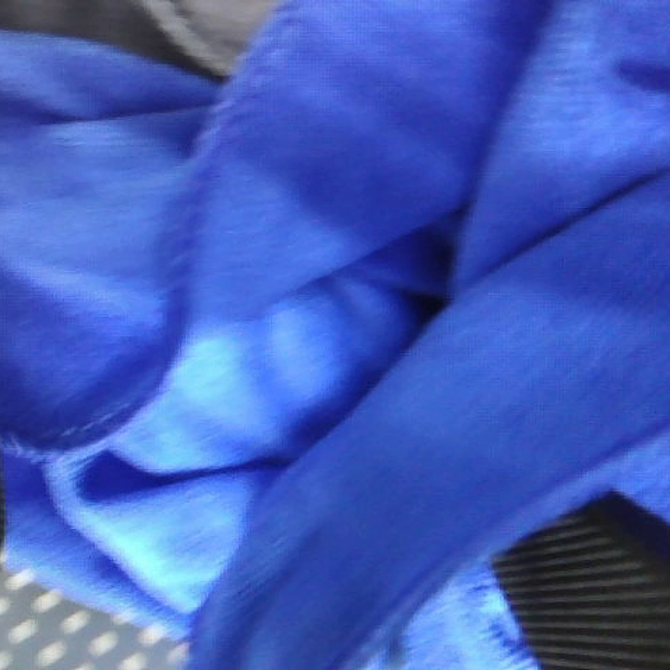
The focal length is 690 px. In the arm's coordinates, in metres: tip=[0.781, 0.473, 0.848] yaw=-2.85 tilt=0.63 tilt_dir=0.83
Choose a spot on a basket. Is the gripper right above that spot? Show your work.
Basket: pixel (49, 635)
Going straight down, the gripper lands at: (322, 375)
Gap right in the image ≈ -0.055 m
Gap up in the image ≈ -0.097 m
Image right, in the arm's axes = (cos(yaw), sin(yaw)) = (cos(-2.85), sin(-2.85)) = (-0.958, -0.287)
Image up, in the arm's axes = (-sin(yaw), cos(yaw)) = (0.287, -0.958)
Move = gap right * image right + gap up * image up = -0.055 * (-0.958, -0.287) + (-0.097) * (0.287, -0.958) = (0.025, 0.109) m
Goal = tip + move = (0.781, 0.473) + (0.025, 0.109) = (0.806, 0.582) m
Length of the move = sqrt(0.025^2 + 0.109^2) = 0.112 m
Lined up (within 0.02 m)? 0.112 >= 0.02, so no
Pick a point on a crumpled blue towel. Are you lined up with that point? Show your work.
Crumpled blue towel: pixel (77, 251)
Going straight down, the gripper lands at: (322, 375)
Gap right in the image ≈ -0.048 m
Gap up in the image ≈ 0.023 m
Image right, in the arm's axes = (cos(yaw), sin(yaw)) = (cos(-2.85), sin(-2.85)) = (-0.958, -0.287)
Image up, in the arm's axes = (-sin(yaw), cos(yaw)) = (0.287, -0.958)
Move = gap right * image right + gap up * image up = -0.048 * (-0.958, -0.287) + 0.023 * (0.287, -0.958) = (0.053, -0.008) m
Goal = tip + move = (0.781, 0.473) + (0.053, -0.008) = (0.834, 0.465) m
Length of the move = sqrt(0.053^2 + (-0.008)^2) = 0.054 m
Lined up (within 0.02 m)? 0.054 >= 0.02, so no
